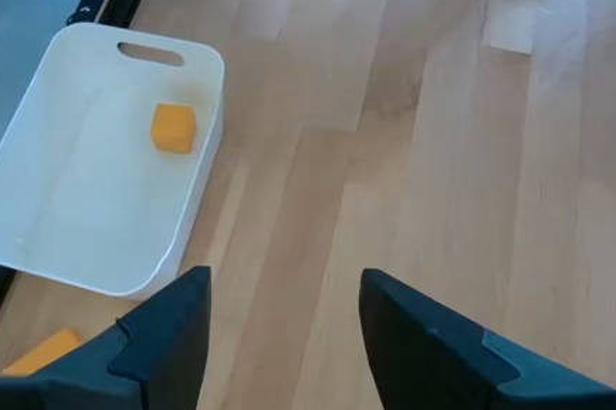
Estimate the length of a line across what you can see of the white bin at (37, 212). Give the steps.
True span ≈ 21.2 cm
Opposite edges: (58, 280), (139, 31)
Span in pixels = √((139 − 58)² + (280 − 31)²) = 262 px
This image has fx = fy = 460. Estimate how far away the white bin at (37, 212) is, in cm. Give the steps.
Depth = focal length × true span / span in pixels = 460 × 21.2 / 262 = 37.2 cm
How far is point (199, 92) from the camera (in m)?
0.392
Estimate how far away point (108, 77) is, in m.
0.413
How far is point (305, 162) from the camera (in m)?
0.406
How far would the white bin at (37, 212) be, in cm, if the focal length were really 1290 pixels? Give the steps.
Depth = focal length × true span / span in pixels = 1290 × 21.2 / 262 = 104.4 cm
